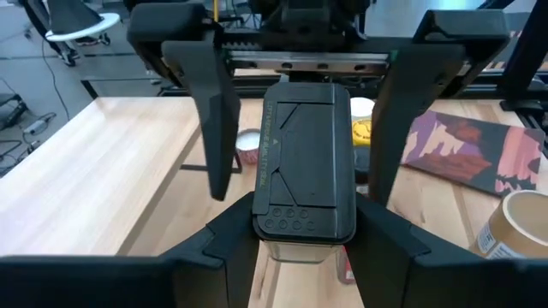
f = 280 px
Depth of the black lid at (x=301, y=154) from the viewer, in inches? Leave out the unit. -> 3.5
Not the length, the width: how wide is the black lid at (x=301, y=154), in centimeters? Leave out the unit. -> 3.1
